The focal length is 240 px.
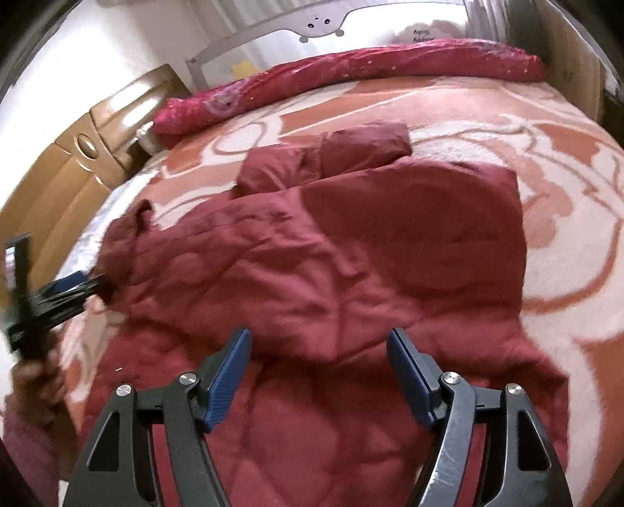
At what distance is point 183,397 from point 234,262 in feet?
0.405

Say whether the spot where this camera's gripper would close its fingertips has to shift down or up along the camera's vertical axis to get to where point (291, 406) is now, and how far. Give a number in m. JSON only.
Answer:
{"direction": "down", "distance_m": 0.049}

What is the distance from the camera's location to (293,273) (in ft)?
0.538

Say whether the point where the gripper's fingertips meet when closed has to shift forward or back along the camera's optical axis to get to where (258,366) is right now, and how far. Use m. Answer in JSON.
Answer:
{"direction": "forward", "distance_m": 0.025}

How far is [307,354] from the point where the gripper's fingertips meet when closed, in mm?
16

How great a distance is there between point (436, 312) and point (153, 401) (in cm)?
15.4

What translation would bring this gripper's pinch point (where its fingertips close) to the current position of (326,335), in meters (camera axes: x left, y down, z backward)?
(-0.004, 0.003, -0.008)

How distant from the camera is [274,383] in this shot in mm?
143

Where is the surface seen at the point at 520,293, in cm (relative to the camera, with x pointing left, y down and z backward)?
(-13.8, 1.8, -11.8)

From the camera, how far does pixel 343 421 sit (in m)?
0.118

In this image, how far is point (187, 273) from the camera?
0.187 meters

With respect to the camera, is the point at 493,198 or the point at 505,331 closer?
the point at 505,331

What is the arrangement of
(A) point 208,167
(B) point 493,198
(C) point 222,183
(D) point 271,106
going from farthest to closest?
(D) point 271,106, (A) point 208,167, (C) point 222,183, (B) point 493,198

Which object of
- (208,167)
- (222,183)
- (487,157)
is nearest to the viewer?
(487,157)

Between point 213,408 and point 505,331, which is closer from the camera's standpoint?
point 213,408

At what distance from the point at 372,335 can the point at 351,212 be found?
0.097 metres

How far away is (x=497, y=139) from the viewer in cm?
26.9

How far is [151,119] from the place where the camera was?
0.994 meters

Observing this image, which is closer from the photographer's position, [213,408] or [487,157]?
[213,408]

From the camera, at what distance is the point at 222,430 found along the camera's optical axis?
127mm

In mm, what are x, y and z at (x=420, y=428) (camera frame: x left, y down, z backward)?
(-56, 88, -100)

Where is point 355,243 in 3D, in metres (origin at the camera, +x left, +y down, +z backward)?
(-0.029, -0.018, -0.176)

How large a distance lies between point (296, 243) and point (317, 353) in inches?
3.12

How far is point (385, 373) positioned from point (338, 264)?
0.079 meters

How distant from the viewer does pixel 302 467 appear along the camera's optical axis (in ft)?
0.340

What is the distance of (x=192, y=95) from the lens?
4.135ft

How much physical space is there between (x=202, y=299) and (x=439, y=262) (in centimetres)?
17.7
